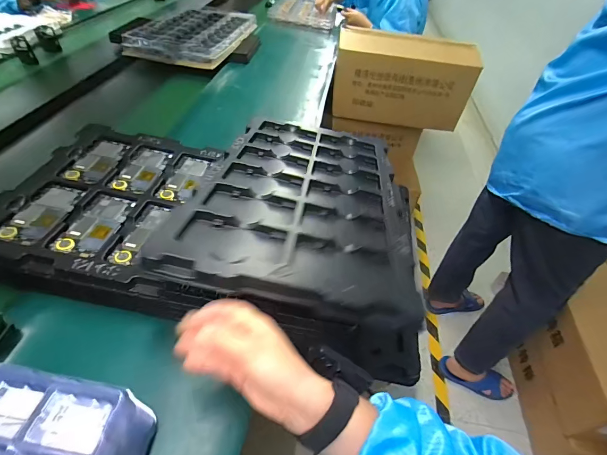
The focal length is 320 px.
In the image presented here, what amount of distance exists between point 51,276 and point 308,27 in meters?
1.60

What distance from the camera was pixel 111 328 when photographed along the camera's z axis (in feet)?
1.53

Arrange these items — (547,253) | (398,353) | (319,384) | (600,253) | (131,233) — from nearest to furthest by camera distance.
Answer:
(319,384)
(131,233)
(398,353)
(600,253)
(547,253)

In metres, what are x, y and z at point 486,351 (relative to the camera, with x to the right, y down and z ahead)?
(0.631, 0.426, 1.116)

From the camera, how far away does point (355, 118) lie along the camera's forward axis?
4.610ft

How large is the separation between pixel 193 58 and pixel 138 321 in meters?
0.87

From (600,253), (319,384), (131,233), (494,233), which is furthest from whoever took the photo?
(494,233)

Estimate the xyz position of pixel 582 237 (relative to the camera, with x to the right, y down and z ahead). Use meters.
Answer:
(0.712, 0.026, 0.824)

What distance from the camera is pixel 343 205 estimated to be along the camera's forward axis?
0.53 meters

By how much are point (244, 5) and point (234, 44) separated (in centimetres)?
87.8

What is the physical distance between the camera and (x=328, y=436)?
11.46 inches

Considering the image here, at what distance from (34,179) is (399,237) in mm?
591

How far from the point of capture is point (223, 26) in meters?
1.24

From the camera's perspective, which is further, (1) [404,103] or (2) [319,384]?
(1) [404,103]

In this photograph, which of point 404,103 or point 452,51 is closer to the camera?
point 452,51

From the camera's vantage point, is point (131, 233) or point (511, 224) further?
point (511, 224)

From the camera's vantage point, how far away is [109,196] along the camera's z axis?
1.765ft

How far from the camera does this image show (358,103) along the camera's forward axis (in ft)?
4.43

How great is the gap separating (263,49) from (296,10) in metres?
0.61

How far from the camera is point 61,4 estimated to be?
1.42 meters

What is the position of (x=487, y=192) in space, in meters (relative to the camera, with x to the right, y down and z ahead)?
(0.584, -0.110, 1.026)

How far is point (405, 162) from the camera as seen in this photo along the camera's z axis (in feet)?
4.73

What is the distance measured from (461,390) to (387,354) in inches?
30.77
